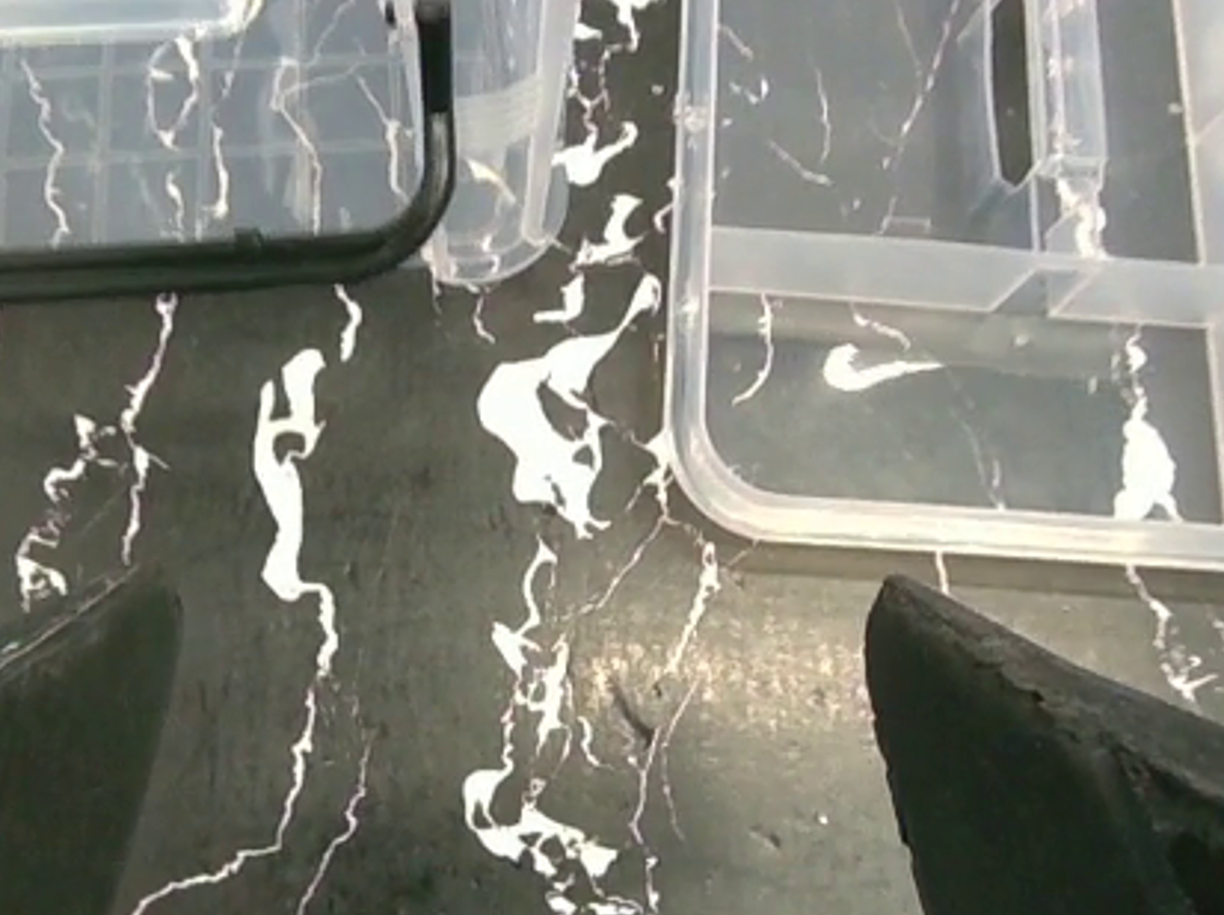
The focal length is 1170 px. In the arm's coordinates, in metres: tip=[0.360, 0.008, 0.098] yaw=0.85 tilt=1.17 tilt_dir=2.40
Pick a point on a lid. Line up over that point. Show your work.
Lid: pixel (1068, 267)
Where the gripper would land: (502, 674)
Gap right in the image ≈ 0.118 m
Gap up in the image ≈ 0.084 m
Image right, in the arm's axes = (cos(yaw), sin(yaw)) = (cos(0.85), sin(0.85)) = (0.660, 0.751)
Image up, in the arm's axes = (-sin(yaw), cos(yaw)) = (-0.751, 0.660)
Move = gap right × image right + gap up × image up = 0.118 × (0.660, 0.751) + 0.084 × (-0.751, 0.660) = (0.015, 0.144) m
Target = tip + move = (0.360, 0.008) + (0.015, 0.144) = (0.375, 0.152) m
Distance to move = √(0.015² + 0.144²) = 0.145 m
Lined up before the move (within 0.02 m)? 0.145 ≥ 0.02, so no
